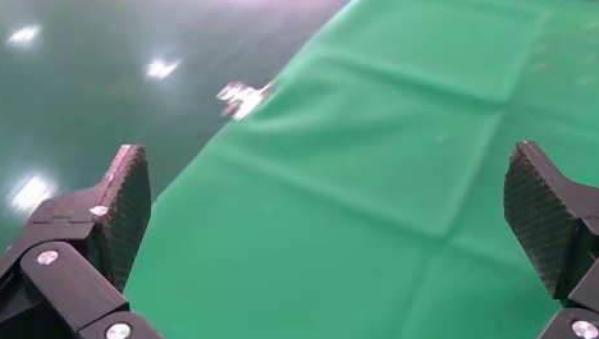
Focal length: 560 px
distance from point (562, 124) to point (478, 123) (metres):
0.118
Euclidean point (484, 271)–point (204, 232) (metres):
0.314
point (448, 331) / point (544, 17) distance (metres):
0.649
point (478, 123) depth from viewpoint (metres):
0.775
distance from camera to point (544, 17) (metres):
0.965
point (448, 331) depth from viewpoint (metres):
0.568
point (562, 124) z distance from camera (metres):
0.775
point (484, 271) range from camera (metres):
0.615
